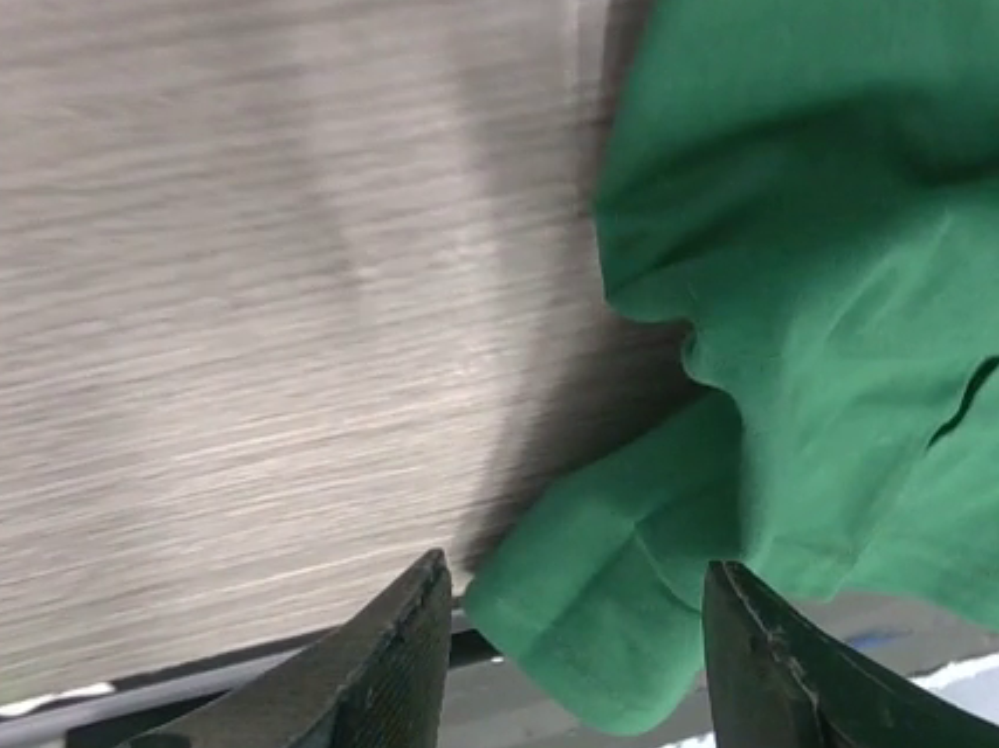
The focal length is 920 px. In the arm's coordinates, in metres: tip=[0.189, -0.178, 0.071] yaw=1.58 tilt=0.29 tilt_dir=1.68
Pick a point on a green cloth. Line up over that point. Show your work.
Green cloth: at (958, 164)
Going straight down, the gripper lands at: (501, 328)
Gap right in the image ≈ 0.090 m
Gap up in the image ≈ 0.028 m
Image right, in the arm's axes = (cos(yaw), sin(yaw)) = (cos(1.58), sin(1.58)) = (-0.009, 1.000)
Image up, in the arm's axes = (-sin(yaw), cos(yaw)) = (-1.000, -0.009)
Move = gap right × image right + gap up × image up = 0.090 × (-0.009, 1.000) + 0.028 × (-1.000, -0.009) = (-0.029, 0.090) m
Goal = tip + move = (0.189, -0.178) + (-0.029, 0.090) = (0.160, -0.088) m
Distance to move = √((-0.029)² + 0.090²) = 0.095 m
Lined up before moving (within 0.02 m)? 0.095 ≥ 0.02, so no
